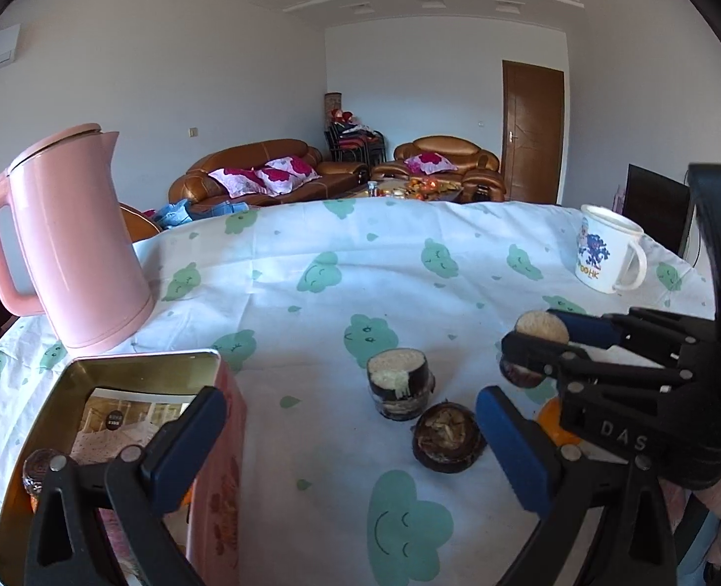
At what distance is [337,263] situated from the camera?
0.351 metres

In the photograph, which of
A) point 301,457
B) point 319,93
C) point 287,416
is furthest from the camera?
point 319,93

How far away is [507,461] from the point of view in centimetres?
7.6

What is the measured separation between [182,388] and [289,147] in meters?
3.466

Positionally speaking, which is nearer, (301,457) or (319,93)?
(301,457)

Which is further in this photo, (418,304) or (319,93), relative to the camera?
(319,93)

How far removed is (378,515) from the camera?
0.124 metres

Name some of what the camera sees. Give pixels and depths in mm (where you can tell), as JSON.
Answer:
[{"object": "pink kettle", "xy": [67, 251]}, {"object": "pink tin box", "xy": [211, 459]}, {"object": "white mug", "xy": [606, 249], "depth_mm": 281}]

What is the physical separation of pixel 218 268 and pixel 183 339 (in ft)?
0.393

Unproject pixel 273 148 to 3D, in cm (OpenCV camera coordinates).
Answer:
(-92.3, -155.7, 289.6)

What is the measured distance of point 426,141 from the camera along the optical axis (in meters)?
3.471

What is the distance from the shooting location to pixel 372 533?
0.115 metres

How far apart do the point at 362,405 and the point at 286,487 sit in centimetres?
7.4

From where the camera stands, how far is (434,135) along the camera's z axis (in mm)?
3720

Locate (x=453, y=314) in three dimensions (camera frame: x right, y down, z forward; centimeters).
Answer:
(8.7, 2.0, 27.4)

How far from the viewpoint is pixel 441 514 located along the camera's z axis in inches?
4.81

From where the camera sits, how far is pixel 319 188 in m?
2.656

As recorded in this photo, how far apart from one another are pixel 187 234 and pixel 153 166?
2410 mm
